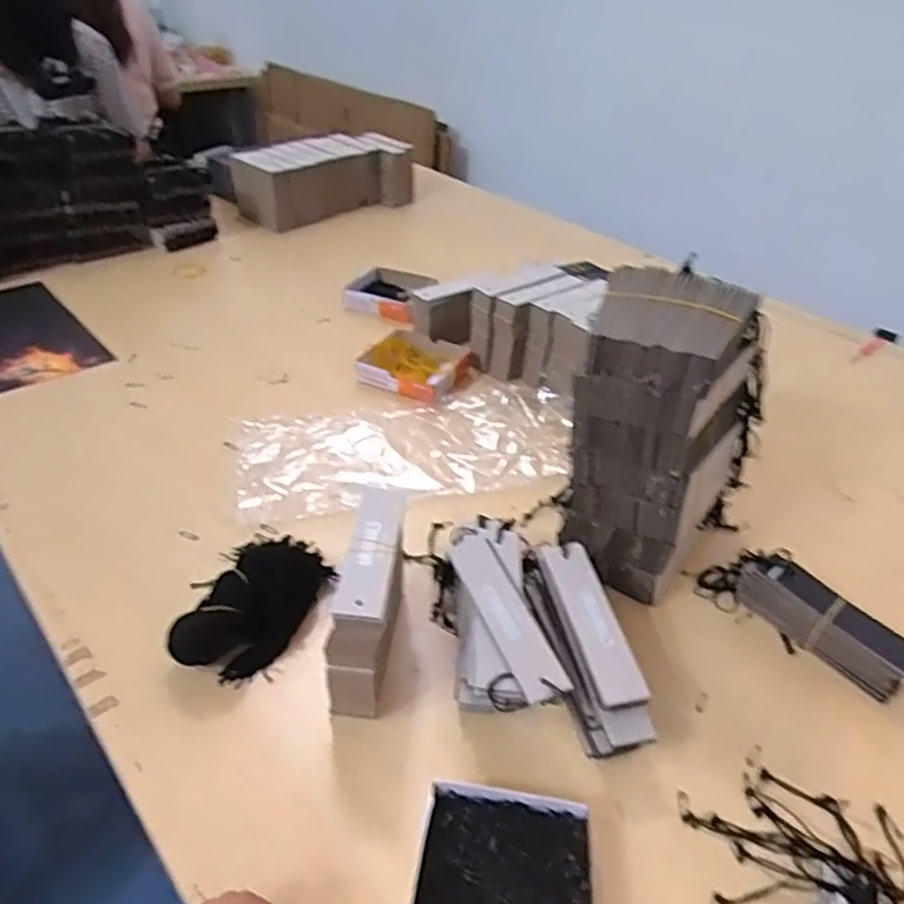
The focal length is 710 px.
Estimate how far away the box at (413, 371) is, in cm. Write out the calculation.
Opposite edges: (365, 350), (461, 380)
Real size ≈ 12.5 cm
Size in pixels = √((461 − 365)² + (380 − 350)²) = 101 px
Depth = focal length × real size / size in pixels = 710 × 12.5 / 101 = 87.9 cm
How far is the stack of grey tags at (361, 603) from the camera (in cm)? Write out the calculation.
Opposite edges: (389, 490), (343, 715)
Real size ≈ 16.2 cm
Size in pixels = √((389 − 343)² + (715 − 490)²) = 230 px
Depth = focal length × real size / size in pixels = 710 × 16.2 / 230 = 50.0 cm
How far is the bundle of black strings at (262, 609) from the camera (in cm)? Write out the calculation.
Opposite edges: (314, 548), (220, 684)
Real size ≈ 13.1 cm
Size in pixels = √((314 − 220)² + (684 − 548)²) = 165 px
Depth = focal length × real size / size in pixels = 710 × 13.1 / 165 = 56.4 cm
